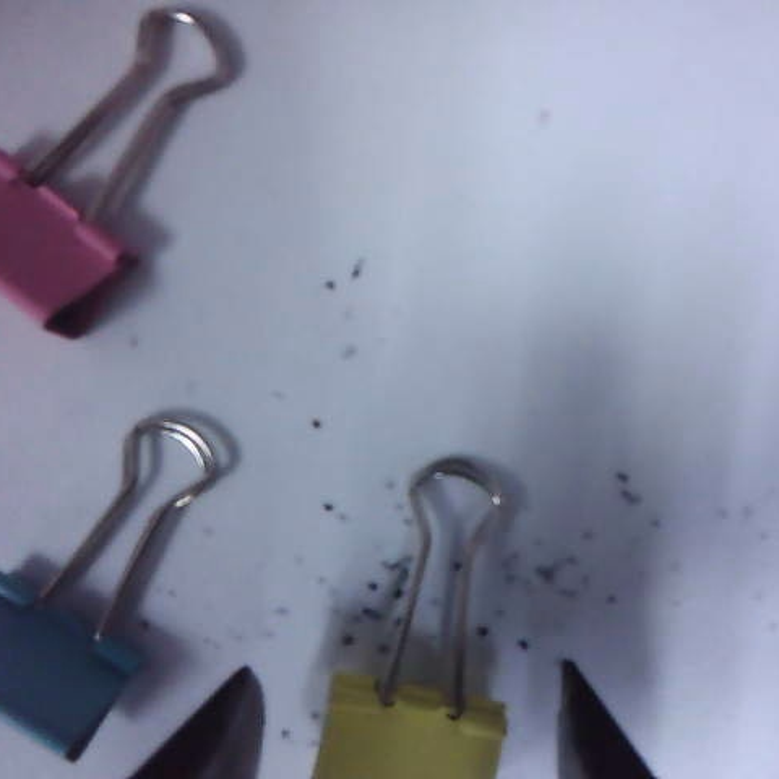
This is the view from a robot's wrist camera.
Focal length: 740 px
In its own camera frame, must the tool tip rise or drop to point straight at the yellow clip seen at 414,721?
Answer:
Down
